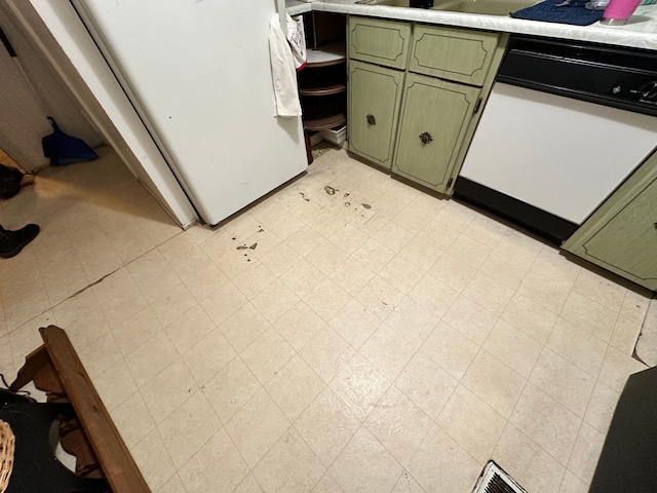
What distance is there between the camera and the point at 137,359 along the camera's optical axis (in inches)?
44.6

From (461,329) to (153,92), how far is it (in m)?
1.60

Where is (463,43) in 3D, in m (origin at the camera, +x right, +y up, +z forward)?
(0.57, 0.86, 1.12)

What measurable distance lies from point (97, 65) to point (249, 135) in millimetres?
631

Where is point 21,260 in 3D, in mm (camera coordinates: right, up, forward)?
(-1748, -79, 1511)

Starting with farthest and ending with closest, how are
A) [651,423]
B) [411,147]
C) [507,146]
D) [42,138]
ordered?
[42,138] → [411,147] → [507,146] → [651,423]

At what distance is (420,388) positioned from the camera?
1.03 m

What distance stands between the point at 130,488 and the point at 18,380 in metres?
0.66

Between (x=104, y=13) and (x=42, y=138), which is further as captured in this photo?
(x=42, y=138)

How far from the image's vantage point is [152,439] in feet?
3.13

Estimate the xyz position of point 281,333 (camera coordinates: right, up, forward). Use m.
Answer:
(-0.21, -0.39, 1.19)

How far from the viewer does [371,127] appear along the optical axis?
5.75 feet

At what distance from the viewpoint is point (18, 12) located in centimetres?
111

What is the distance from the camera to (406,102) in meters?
1.47

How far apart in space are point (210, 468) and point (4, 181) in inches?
94.7

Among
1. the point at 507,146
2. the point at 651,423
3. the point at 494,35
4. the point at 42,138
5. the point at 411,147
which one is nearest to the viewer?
the point at 651,423

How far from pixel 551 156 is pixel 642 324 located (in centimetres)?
82

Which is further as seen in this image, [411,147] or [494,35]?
[411,147]

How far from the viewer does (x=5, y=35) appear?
1.69 m

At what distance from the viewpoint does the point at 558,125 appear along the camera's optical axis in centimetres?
108

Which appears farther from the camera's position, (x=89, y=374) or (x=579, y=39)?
(x=89, y=374)

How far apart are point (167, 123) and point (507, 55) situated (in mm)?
1419

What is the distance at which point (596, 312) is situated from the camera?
119 cm
